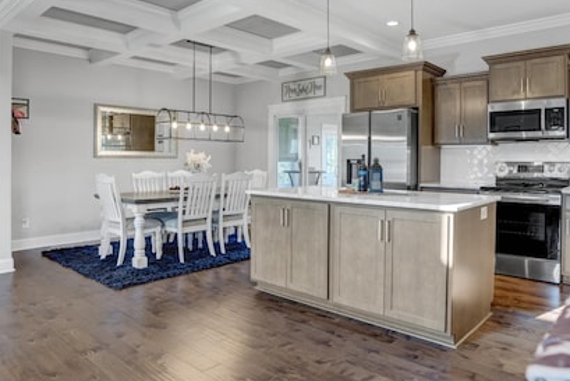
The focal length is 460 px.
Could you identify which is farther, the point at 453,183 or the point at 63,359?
the point at 453,183

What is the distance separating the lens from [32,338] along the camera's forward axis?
3.07m

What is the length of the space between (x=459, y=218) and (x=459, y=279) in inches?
15.3

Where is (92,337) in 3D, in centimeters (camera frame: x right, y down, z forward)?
(-125, 95, 309)

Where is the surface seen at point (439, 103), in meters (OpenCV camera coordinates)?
(1.80, -1.01, 5.18)

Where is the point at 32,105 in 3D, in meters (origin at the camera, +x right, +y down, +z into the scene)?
(-3.25, -1.11, 5.95)

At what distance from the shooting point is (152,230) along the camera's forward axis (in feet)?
16.8

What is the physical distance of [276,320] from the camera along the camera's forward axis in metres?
3.37

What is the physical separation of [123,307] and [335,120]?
4184mm

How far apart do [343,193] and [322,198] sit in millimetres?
334

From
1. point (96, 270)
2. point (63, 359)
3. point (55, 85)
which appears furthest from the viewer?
point (55, 85)

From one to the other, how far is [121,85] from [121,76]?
144 millimetres

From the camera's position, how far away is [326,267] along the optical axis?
3.44 meters

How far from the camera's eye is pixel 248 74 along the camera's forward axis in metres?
7.03

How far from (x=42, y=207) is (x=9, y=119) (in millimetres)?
1772

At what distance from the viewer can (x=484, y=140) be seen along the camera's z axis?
4.82 meters

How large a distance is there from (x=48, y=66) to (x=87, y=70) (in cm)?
50

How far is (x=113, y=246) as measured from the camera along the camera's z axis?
5.89 meters

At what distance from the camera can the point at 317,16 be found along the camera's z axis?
427cm

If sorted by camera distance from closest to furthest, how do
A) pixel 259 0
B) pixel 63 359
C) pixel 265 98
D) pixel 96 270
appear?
pixel 63 359
pixel 259 0
pixel 96 270
pixel 265 98

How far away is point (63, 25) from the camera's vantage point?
490cm

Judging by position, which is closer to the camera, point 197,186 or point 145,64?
point 197,186

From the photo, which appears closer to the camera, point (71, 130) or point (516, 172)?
point (516, 172)
